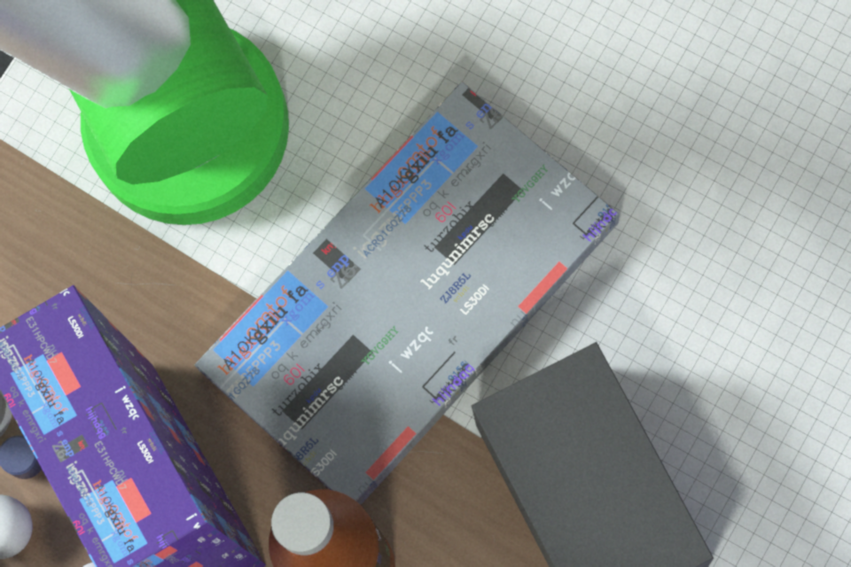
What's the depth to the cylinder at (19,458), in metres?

1.26 m

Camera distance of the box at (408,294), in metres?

1.27 m

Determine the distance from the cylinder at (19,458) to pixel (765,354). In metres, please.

0.47 m

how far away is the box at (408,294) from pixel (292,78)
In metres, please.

0.18 m

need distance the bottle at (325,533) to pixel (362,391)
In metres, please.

0.24 m

